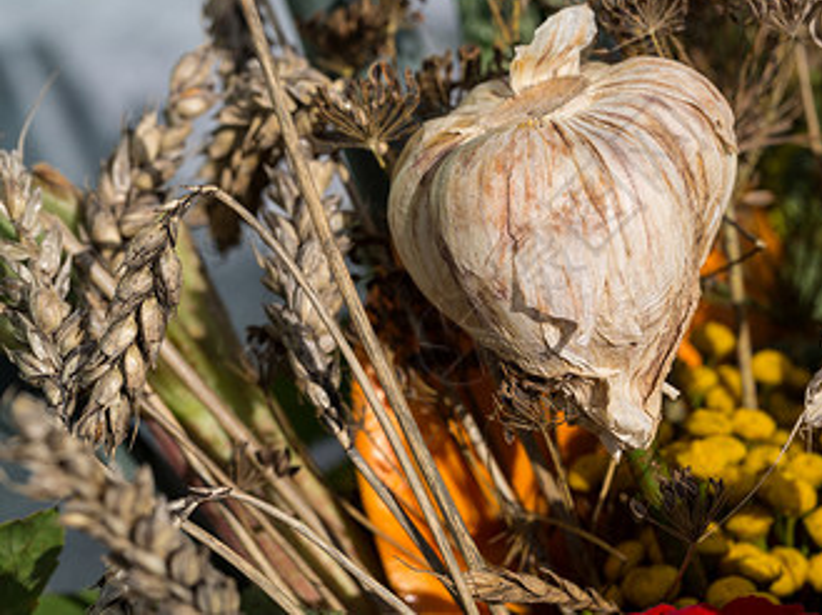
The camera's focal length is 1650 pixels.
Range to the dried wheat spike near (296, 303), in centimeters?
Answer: 30.9 cm.
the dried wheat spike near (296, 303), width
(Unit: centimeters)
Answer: 1.3 cm.
